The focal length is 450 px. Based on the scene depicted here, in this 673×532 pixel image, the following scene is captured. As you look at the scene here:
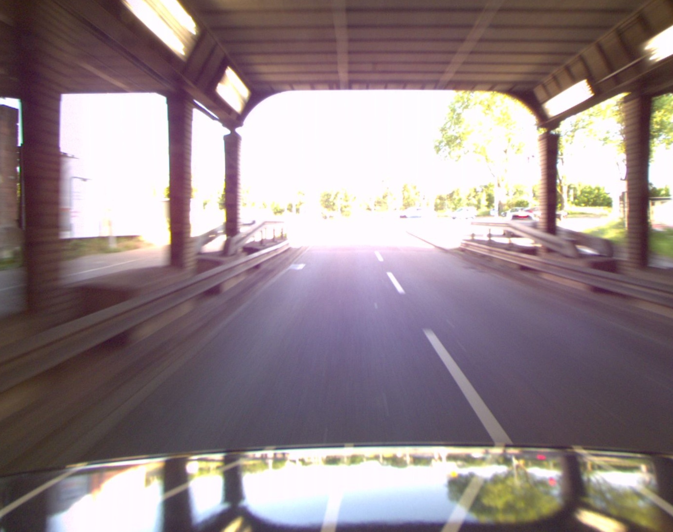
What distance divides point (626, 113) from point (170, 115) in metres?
7.56

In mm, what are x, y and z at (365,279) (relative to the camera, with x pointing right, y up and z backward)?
(769, -298, -11310)

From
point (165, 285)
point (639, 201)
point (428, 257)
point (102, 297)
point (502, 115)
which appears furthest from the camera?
point (502, 115)

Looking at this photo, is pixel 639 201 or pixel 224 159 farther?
pixel 224 159

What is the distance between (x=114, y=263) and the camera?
45.0 ft

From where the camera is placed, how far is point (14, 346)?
3.42 metres

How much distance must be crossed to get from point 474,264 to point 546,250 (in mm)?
5129

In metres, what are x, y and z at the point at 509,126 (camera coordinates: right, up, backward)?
(29.12, 23.26, -71.33)

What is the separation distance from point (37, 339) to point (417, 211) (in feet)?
227

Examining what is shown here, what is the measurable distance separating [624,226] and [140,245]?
1657 cm

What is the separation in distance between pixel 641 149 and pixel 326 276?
7.70 meters

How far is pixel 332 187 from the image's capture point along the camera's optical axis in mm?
78302

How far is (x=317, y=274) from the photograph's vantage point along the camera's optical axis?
12.5 m

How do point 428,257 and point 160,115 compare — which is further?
point 428,257

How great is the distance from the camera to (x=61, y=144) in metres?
4.21

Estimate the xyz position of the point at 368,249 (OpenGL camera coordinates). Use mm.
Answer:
(1547, 838, -20674)

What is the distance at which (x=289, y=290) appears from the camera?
1010 cm

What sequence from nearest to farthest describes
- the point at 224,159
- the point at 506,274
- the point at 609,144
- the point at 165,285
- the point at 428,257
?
1. the point at 165,285
2. the point at 224,159
3. the point at 506,274
4. the point at 428,257
5. the point at 609,144

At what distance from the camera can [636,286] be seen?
22.0 ft

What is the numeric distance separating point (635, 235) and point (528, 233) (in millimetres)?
5845

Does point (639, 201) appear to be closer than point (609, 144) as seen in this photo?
Yes

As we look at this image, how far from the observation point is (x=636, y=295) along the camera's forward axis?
6595mm

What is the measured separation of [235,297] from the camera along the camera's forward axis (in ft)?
28.8
